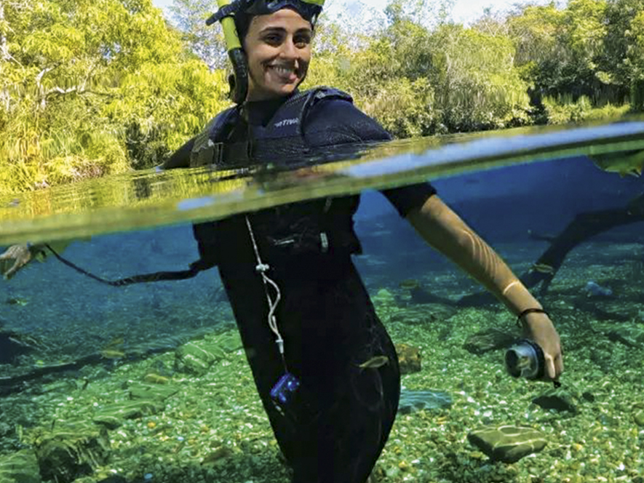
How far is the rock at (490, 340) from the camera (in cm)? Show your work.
Opposite edges: (463, 348), (517, 334)
Physical size ≈ 41.2 cm
Size in pixels = √((517 − 463)² + (348 − 334)²) = 56 px
Focal length ≈ 770 px
Depth = focal length × physical size / size in pixels = 770 × 41.2 / 56 = 566.5 cm
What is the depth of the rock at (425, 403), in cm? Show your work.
Opposite edges: (399, 401), (452, 401)
Physical size ≈ 35.1 cm
Size in pixels = 452 − 399 = 53 px
Depth = focal length × physical size / size in pixels = 770 × 35.1 / 53 = 509.9 cm
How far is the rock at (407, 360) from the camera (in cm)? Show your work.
Opposite edges: (405, 344), (405, 375)
Physical size ≈ 22.7 cm
Size in pixels = 375 − 344 = 31 px
Depth = focal length × physical size / size in pixels = 770 × 22.7 / 31 = 563.8 cm
